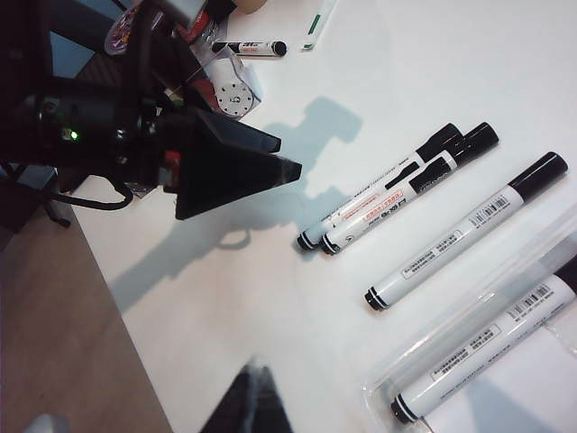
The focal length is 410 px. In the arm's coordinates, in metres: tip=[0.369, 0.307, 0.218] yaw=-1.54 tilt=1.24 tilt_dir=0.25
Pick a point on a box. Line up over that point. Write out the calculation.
Box: pixel (451, 336)
Spot straight below the gripper: below the image
Gap right in the image ≈ 0.009 m
Gap up in the image ≈ 0.060 m
Image right, in the arm's axes = (cos(yaw), sin(yaw)) = (cos(-1.54), sin(-1.54)) = (0.031, -1.000)
Image up, in the arm's axes = (-sin(yaw), cos(yaw)) = (1.000, 0.031)
Move = gap right · image right + gap up · image up = 0.009 · (0.031, -1.000) + 0.060 · (1.000, 0.031) = (0.060, -0.007) m
Target = tip + move = (0.369, 0.307) + (0.060, -0.007) = (0.429, 0.300) m
Distance to move = √(0.060² + (-0.007)²) = 0.060 m
Already lined up (within 0.02 m)? 0.060 ≥ 0.02, so no
